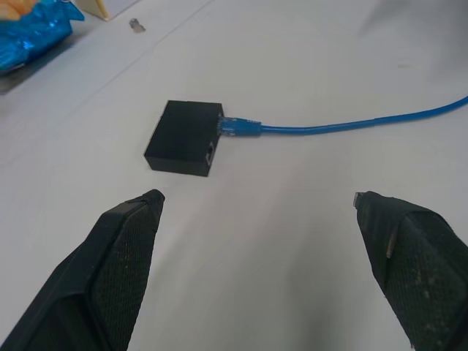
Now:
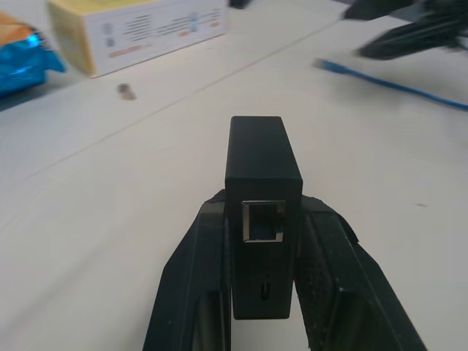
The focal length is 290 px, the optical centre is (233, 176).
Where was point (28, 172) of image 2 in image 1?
[79, 101]
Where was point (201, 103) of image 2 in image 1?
[201, 21]
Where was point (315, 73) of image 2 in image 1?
out of view
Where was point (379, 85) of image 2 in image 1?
out of view
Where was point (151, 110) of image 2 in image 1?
[159, 37]
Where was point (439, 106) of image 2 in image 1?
out of view
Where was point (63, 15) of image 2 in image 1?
out of view
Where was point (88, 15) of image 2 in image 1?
out of view
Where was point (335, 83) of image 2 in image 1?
out of view
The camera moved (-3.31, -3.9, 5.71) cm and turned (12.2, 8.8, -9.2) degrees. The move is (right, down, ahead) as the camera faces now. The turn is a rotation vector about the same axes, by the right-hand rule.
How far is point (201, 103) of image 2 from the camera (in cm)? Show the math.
In image 1: (201, 21)
Lens distortion: small
Without the rotation = (201, 21) rotated by (-12.2, -8.8, 9.2) degrees = (179, 84)
Shift in x = 179 - 201 = -22 px
Pixels from centre = 179 - 233 = -54 px
Depth = (focal length * move right - pixels from centre * move ahead) / shift = (290 * (-3.31) - (-54) * 5.71) / (-22) = (-959.9 - (-308.34)) / (-22) = -651.56 / (-22) = 29.6 cm
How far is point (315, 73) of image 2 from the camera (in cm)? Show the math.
In image 1: out of view, so can't triangulate
Estimated depth ~ 35.2 cm
